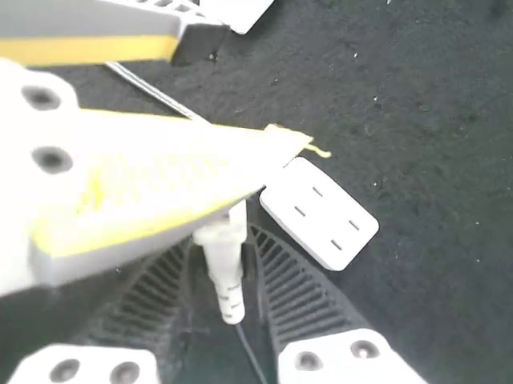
Question: Pick the farther one: the four-slot socket or the held plug.
[A] the four-slot socket
[B] the held plug
Answer: [A] the four-slot socket

Question: Is the breadth of the four-slot socket smaller than 0.068 m?
[A] Yes
[B] No
Answer: [A] Yes

Question: Actual length of the four-slot socket, please.
[A] 0.080 m
[B] 0.139 m
[C] 0.046 m
Answer: [C] 0.046 m

